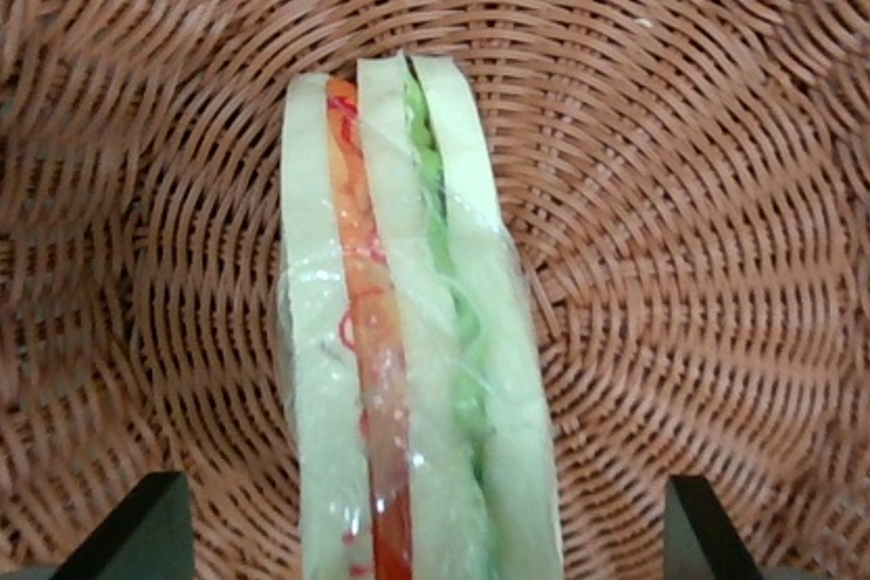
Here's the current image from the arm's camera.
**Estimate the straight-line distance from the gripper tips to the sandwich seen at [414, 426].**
0.8 inches

